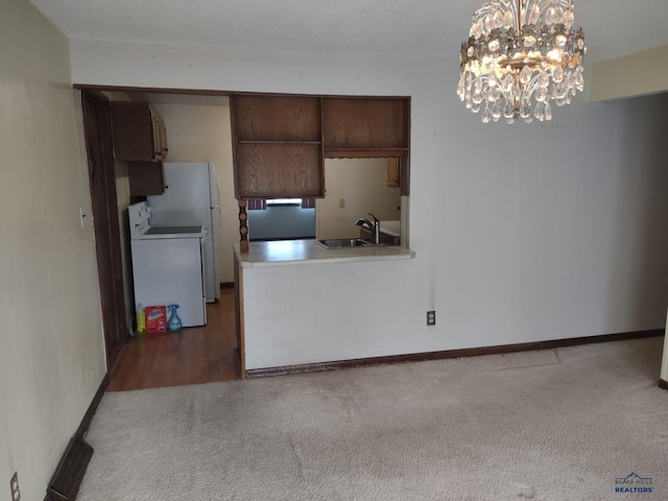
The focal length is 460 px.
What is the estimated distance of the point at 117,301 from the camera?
13.0ft

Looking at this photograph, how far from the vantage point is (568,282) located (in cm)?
378

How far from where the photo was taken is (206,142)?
5.60m

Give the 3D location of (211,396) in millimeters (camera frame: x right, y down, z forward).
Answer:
(-798, 947, 3018)

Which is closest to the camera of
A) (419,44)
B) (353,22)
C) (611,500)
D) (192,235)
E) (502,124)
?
(611,500)

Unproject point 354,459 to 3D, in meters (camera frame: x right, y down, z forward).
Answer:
(0.10, 1.05, 2.32)

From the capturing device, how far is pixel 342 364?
3414 mm

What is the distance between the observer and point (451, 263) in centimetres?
353

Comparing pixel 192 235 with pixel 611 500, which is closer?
pixel 611 500

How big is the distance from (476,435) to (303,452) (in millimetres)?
944

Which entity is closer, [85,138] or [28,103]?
[28,103]

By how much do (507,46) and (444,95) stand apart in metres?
1.83

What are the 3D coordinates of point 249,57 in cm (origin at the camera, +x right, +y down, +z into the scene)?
(-55, -126, 303)

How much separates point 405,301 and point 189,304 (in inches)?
84.0

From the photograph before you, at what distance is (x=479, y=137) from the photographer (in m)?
3.43

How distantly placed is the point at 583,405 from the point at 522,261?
118cm

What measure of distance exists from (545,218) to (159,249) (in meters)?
3.34

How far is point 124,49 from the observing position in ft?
9.30

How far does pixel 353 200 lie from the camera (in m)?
6.23

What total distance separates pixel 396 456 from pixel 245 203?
75.4 inches

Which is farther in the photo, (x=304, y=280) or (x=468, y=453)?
(x=304, y=280)

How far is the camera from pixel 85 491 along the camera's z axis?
2.11 m

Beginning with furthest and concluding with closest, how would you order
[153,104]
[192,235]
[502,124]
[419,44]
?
[153,104] → [192,235] → [502,124] → [419,44]
